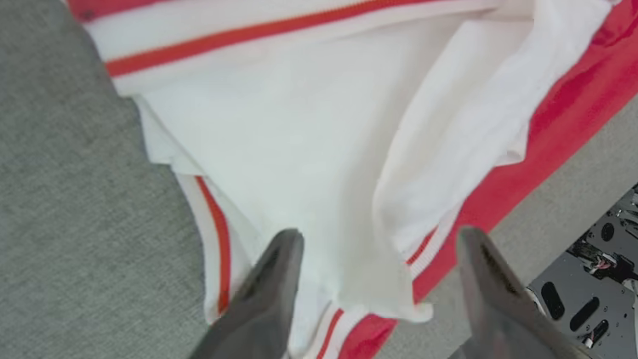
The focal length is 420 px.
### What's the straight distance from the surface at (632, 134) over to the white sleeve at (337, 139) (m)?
0.184 m

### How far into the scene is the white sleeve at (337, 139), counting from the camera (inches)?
5.6 in

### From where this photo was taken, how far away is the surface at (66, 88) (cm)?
12.0 cm

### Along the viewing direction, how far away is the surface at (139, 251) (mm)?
130 mm

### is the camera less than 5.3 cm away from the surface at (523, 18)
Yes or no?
No

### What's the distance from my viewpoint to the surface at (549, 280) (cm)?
47.2 cm

